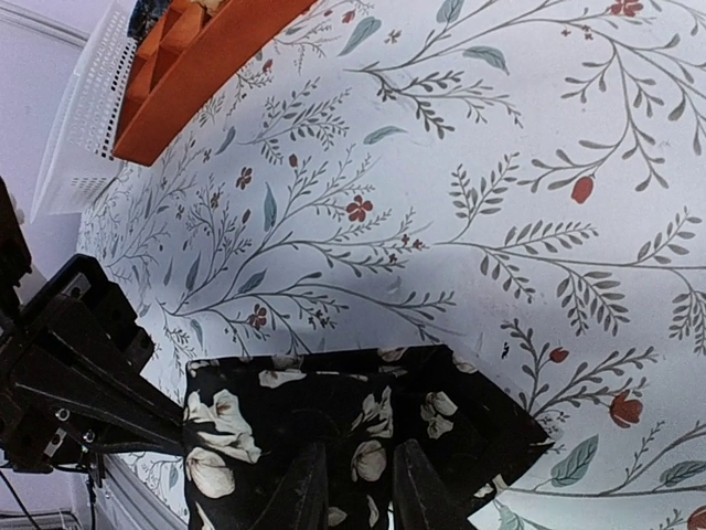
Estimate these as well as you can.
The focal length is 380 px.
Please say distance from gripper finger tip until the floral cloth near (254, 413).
Around 3cm.

